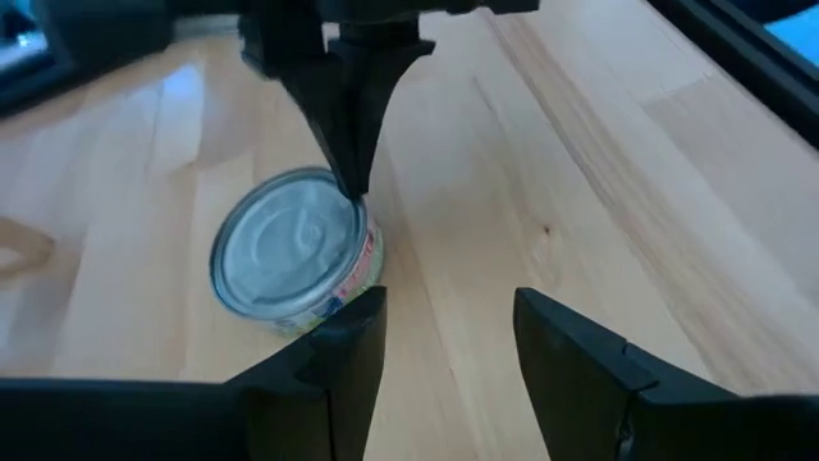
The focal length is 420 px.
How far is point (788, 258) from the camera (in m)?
0.166
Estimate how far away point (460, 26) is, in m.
0.298
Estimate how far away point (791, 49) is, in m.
0.208
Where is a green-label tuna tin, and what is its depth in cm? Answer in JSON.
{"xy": [297, 255], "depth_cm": 19.9}
